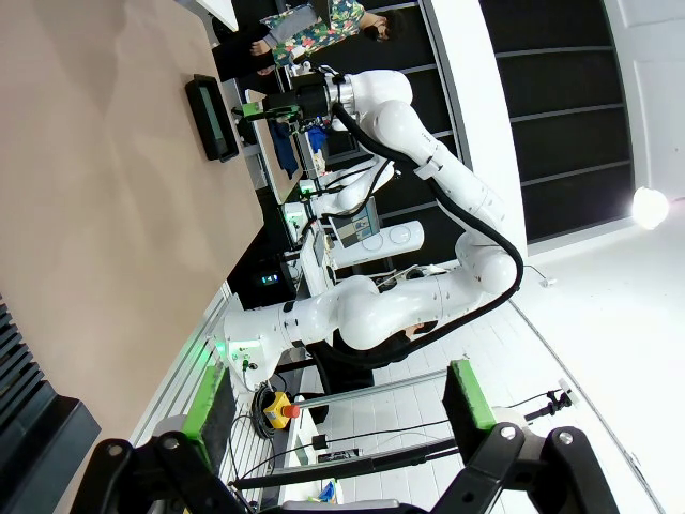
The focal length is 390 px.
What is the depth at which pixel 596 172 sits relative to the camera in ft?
15.06

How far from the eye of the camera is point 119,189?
1.325ft

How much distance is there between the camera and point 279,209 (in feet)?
6.14

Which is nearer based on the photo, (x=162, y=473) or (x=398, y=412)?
(x=162, y=473)

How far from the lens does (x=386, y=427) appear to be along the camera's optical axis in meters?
3.11

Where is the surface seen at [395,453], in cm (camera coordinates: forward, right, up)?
(66.6, 10.1, -35.9)

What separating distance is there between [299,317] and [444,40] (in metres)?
4.22

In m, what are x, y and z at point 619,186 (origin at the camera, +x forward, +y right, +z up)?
(4.665, 4.138, 1.135)

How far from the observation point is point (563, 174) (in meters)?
4.59

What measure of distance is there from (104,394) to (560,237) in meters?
5.60

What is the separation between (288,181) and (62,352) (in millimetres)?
2043

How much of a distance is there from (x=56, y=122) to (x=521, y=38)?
17.149 ft

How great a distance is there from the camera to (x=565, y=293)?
152.05 inches

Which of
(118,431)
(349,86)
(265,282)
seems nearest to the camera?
(118,431)

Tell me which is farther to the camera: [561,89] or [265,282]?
[561,89]

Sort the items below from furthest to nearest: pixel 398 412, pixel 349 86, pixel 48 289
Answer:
pixel 398 412, pixel 349 86, pixel 48 289

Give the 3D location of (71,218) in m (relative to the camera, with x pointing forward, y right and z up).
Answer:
(0.308, -0.260, 0.042)

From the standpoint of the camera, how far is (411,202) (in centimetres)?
484.7

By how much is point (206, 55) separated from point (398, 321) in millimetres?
779

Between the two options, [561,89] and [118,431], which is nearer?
[118,431]

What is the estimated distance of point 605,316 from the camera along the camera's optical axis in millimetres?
3306

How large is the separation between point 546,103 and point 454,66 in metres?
1.39

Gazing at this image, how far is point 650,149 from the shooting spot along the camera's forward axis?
13.388 feet
